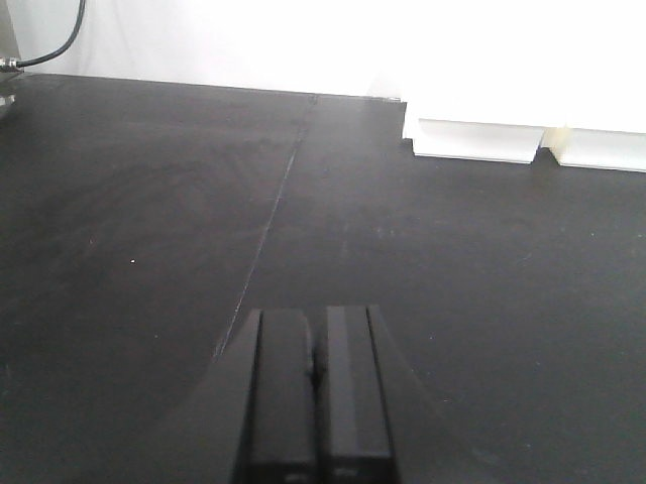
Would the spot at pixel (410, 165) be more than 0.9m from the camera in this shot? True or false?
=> False
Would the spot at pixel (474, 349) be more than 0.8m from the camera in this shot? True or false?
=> False
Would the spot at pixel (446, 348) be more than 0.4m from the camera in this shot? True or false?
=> False
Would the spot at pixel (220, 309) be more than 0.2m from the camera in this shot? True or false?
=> True
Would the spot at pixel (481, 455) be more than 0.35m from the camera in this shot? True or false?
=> False
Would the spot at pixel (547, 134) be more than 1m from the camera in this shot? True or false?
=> False
